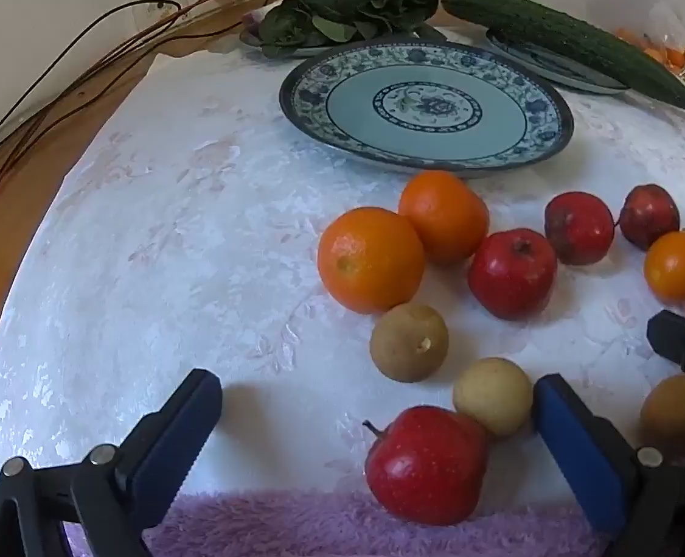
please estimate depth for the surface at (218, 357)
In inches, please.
4.9
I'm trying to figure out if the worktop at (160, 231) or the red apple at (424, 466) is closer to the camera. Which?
red apple
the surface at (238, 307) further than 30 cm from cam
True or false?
false
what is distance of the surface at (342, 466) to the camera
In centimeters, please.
10.2
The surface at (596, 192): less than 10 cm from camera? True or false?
false
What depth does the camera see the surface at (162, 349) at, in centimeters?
12.8
